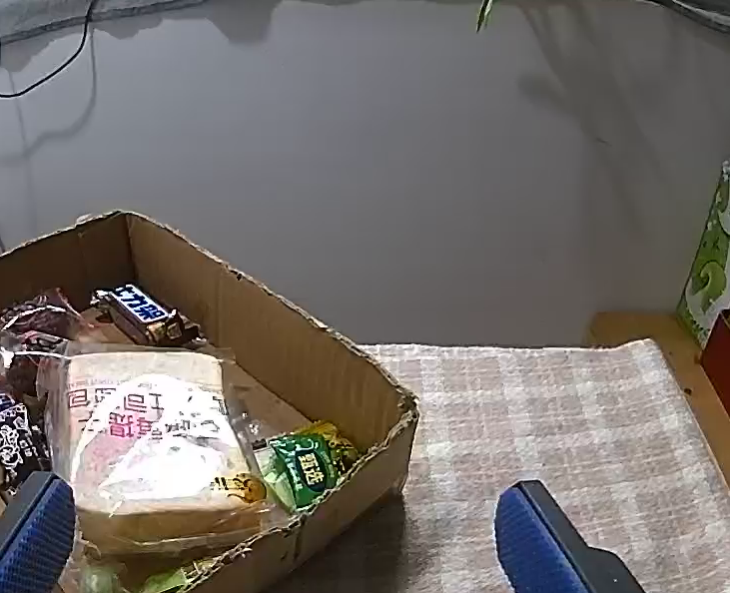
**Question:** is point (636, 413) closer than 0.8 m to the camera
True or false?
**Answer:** true

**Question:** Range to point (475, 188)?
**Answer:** 72.8 cm

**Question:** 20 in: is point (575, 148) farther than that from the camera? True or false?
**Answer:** true

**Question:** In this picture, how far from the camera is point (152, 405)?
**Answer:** 25.5 cm

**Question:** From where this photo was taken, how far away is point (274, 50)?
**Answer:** 62.8 cm

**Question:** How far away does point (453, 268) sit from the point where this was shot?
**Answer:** 79.2 cm

